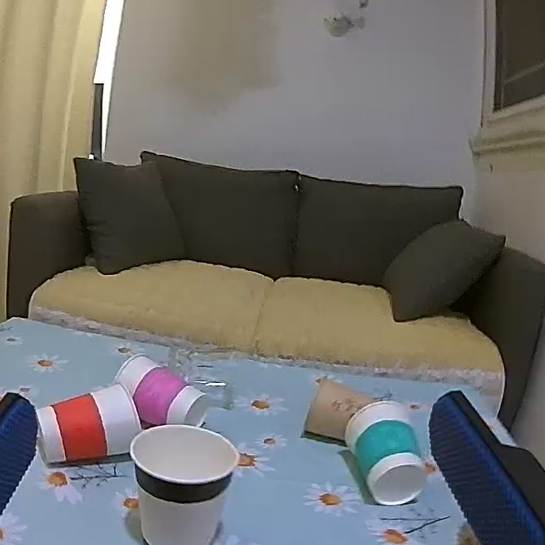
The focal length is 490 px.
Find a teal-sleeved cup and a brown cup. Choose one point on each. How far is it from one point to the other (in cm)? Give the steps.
Teal-sleeved cup: at (383, 445), depth: about 42.1 cm
Brown cup: at (334, 402), depth: about 51.4 cm
Offset across the image: about 3.4 cm
Depth offset = 51.4 - 42.1 = 9.3 cm
Distance = sqrt(offset across the image^2 + depth offset^2) = sqrt(3.4^2 + 9.3^2) = 9.9 cm
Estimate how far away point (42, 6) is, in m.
1.347
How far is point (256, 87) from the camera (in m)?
1.673
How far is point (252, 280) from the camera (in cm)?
141.2
